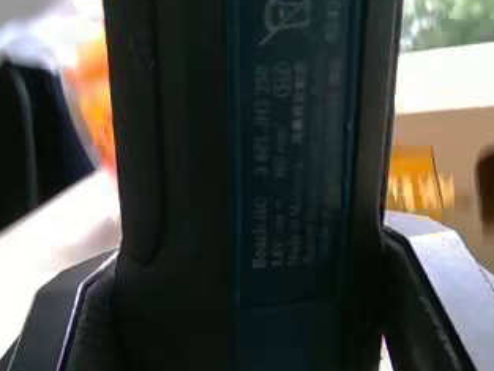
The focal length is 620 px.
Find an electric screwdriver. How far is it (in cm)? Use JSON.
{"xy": [250, 27], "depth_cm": 6.1}
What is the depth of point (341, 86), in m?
0.07
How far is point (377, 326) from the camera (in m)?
0.08
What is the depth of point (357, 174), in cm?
7.0
